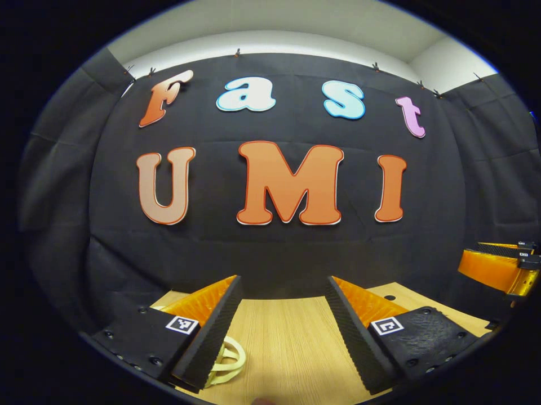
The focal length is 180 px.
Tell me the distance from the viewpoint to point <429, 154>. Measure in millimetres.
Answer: 627 mm
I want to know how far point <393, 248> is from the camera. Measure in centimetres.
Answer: 66.8 cm
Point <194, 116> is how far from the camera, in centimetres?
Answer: 59.7 cm
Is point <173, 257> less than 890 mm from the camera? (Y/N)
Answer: Y
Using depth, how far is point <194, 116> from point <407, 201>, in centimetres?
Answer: 100.0 cm
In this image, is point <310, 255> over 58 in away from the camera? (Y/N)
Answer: N
